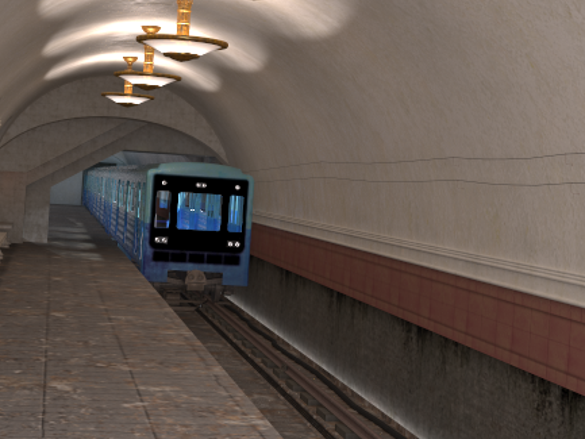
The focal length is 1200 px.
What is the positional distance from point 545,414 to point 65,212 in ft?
140

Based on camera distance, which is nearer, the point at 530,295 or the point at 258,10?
the point at 530,295

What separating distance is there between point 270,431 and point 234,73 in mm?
11874

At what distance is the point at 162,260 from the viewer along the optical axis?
77.7 ft

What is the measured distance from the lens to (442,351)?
1306cm

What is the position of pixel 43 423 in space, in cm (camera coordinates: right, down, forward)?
(-175, 143, 845)

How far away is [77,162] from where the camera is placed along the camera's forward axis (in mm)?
29387

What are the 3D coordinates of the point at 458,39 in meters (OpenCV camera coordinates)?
(1.44, -1.56, 10.39)

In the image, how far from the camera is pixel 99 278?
2025 centimetres

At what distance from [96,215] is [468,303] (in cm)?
3723

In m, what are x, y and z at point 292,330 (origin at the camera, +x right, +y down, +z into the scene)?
(0.00, 1.92, 20.93)

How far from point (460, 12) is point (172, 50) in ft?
13.0

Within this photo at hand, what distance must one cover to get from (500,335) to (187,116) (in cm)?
1717

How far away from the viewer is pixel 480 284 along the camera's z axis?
1175 centimetres

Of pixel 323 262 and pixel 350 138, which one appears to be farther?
pixel 323 262

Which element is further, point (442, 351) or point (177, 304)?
point (177, 304)

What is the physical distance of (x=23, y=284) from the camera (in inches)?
726

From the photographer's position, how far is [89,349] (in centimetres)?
1213

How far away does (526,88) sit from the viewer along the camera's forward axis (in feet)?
31.9

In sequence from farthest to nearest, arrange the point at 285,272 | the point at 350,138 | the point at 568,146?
the point at 285,272, the point at 350,138, the point at 568,146

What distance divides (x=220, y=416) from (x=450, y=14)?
3.85 metres

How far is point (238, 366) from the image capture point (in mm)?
19105

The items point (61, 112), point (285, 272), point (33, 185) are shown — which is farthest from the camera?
point (33, 185)
